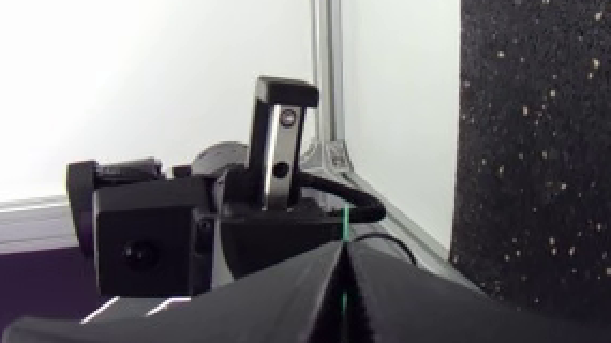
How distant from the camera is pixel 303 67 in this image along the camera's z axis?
800mm

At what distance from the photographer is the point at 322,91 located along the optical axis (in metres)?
0.786

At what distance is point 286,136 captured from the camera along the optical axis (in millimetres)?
180

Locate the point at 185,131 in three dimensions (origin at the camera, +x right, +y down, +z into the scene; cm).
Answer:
(-19.7, -6.2, 78.1)

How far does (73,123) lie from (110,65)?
0.112 metres

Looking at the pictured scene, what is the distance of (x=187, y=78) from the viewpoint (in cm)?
75.3

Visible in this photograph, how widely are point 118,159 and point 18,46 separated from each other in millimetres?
250

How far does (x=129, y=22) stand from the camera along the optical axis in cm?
69.6

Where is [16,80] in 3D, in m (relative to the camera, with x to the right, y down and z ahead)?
(-0.465, -0.132, 0.670)

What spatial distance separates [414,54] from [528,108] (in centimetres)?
21.0

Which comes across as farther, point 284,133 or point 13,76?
point 13,76

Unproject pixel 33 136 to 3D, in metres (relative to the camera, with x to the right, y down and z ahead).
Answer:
(-0.446, -0.047, 0.707)

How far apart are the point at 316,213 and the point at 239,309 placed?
128 mm

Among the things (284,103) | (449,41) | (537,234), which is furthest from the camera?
(449,41)

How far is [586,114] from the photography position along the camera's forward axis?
11.54 inches

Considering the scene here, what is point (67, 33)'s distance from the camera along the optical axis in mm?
673

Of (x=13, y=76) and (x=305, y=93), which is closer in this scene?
(x=305, y=93)

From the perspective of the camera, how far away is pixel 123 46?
0.706 metres

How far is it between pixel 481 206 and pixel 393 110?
0.219 meters

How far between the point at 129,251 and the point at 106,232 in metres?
0.014

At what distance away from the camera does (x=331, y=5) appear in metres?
0.736

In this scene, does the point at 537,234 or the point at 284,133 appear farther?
the point at 537,234

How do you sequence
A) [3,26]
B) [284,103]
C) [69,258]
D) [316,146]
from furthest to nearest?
[69,258], [316,146], [3,26], [284,103]
